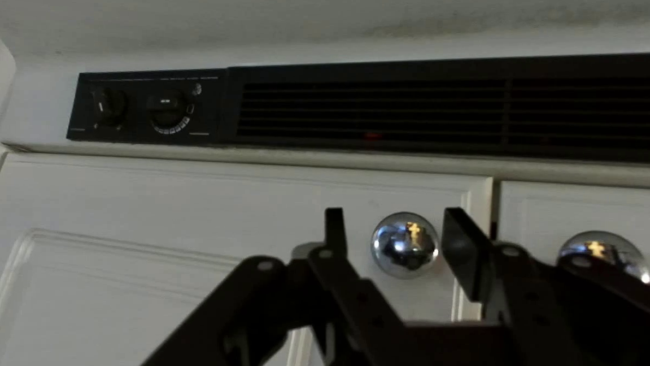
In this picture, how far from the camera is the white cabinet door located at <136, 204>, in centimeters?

approx. 26.9 cm

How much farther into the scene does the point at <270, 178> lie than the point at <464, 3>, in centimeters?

approx. 4.4 cm

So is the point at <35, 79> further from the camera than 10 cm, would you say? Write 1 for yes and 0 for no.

1

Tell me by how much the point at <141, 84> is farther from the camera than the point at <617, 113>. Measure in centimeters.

approx. 9.8 cm

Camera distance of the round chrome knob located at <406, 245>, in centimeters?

approx. 19.0 cm

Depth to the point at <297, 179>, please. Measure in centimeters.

approx. 23.7 cm

